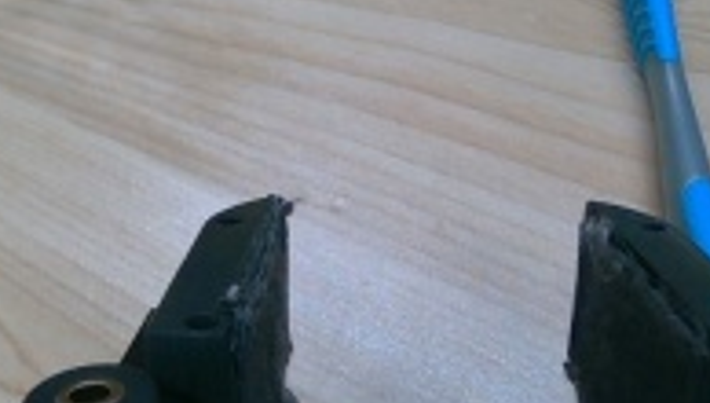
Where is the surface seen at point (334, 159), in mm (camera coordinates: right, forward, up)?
(-4, 160, 8)

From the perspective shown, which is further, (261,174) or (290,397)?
(261,174)

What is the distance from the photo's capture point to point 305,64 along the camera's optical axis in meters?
0.176

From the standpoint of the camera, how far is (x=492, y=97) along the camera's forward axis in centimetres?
17.0

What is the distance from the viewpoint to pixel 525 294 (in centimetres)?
14.1

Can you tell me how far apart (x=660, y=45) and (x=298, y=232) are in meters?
0.083

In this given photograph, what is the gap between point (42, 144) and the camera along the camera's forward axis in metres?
0.163

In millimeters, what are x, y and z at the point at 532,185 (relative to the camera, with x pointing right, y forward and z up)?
(35, 156, 3)

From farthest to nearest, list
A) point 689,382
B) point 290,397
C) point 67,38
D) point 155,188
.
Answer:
point 67,38 > point 155,188 > point 290,397 > point 689,382

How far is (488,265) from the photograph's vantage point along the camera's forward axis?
14.5 cm

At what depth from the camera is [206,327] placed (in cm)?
7.4

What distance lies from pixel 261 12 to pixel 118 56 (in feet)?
0.110

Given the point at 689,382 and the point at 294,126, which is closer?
the point at 689,382

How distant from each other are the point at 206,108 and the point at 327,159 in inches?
1.15

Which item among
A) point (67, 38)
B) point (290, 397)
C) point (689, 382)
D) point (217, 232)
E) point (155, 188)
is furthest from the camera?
point (67, 38)

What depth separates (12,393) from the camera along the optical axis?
131 mm

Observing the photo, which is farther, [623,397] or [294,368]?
[294,368]

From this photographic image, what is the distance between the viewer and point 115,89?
0.172 metres

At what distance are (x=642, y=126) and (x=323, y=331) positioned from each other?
8.0 centimetres

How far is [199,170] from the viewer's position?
15.8cm

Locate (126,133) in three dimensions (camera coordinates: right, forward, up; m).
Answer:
(-0.047, 0.164, 0.014)

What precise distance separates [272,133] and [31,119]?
0.166ft

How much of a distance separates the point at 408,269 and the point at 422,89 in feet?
0.146
